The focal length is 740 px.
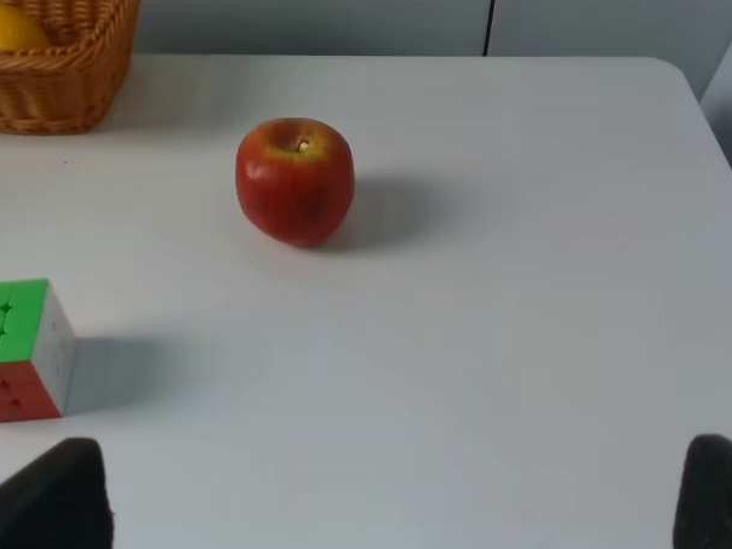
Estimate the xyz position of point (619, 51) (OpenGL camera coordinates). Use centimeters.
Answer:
(26.1, 22.9, -76.4)

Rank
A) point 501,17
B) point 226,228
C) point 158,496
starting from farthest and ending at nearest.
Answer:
1. point 501,17
2. point 226,228
3. point 158,496

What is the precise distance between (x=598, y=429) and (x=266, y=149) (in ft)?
0.838

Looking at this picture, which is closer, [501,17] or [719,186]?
[719,186]

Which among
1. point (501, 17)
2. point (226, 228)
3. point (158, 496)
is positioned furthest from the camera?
point (501, 17)

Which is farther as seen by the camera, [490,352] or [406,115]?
[406,115]

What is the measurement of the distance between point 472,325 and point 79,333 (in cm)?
24.4

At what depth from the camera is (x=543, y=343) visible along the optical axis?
0.462 metres

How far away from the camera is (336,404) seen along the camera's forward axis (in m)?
0.430

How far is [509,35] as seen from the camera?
74.7 cm

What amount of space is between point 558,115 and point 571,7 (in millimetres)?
176

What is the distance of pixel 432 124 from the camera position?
0.603 m

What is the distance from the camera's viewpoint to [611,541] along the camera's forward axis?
382 millimetres

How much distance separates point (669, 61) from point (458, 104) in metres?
0.296

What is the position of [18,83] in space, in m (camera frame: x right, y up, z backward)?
(-0.245, 0.135, -0.527)

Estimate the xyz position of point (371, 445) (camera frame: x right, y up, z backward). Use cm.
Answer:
(0.3, -9.5, -41.3)

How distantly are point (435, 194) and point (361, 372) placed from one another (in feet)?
0.551

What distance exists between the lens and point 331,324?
0.467 m

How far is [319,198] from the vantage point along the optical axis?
45.8 centimetres

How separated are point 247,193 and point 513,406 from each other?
8.19 inches

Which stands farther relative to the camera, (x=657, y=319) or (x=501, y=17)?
(x=501, y=17)

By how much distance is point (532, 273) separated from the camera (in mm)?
500

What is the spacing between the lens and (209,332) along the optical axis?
46.1 cm
